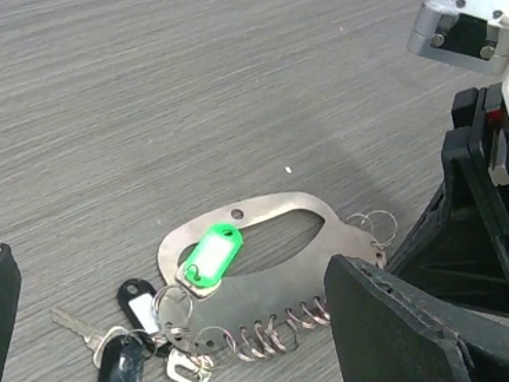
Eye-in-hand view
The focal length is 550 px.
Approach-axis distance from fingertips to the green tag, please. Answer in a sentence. In the pointing direction, the distance still to close between the jaws and the green tag is 9.8 cm.
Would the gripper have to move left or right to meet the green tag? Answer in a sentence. Relative to the end effector, the green tag falls on the right.
